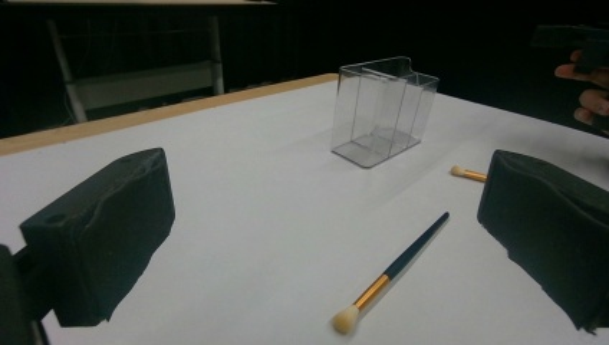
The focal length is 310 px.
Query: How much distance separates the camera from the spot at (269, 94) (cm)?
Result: About 61.0 centimetres from the camera.
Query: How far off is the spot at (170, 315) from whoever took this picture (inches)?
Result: It's about 7.5 inches away.
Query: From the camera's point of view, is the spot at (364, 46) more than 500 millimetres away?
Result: Yes.
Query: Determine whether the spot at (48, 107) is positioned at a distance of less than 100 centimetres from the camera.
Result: No.
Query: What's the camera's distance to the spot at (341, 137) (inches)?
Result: 14.4 inches.
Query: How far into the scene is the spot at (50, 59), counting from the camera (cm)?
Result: That's 138.1 centimetres.
